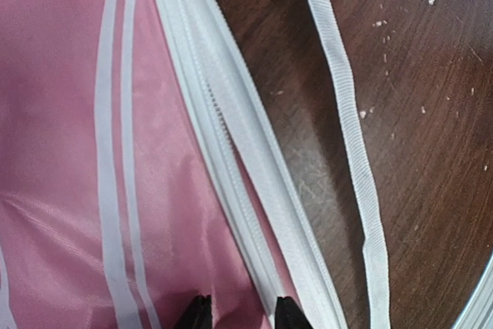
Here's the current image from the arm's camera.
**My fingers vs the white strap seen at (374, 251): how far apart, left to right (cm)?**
Should be 6.2 centimetres to the right.

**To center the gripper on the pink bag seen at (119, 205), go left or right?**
My answer: left.

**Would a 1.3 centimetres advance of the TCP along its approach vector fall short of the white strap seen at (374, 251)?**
Yes

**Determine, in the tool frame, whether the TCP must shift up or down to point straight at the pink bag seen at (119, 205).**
The gripper should go up.

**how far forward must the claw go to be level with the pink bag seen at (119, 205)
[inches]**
Estimated 0.3 inches.

